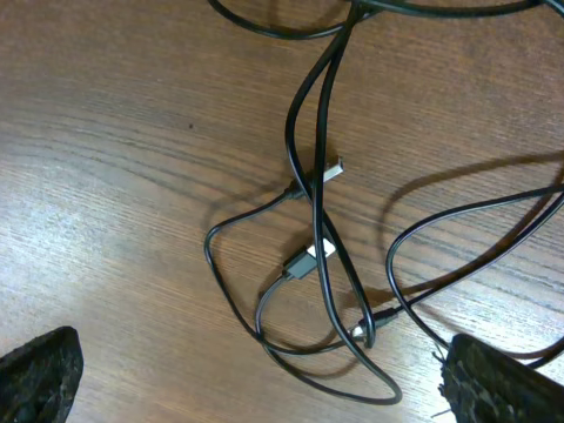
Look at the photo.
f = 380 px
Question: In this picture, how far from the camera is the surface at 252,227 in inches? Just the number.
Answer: 9

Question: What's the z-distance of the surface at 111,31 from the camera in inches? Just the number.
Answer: 8

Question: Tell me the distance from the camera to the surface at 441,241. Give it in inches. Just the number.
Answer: 8

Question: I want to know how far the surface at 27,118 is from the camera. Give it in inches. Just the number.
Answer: 9

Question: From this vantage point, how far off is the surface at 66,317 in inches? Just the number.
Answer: 11

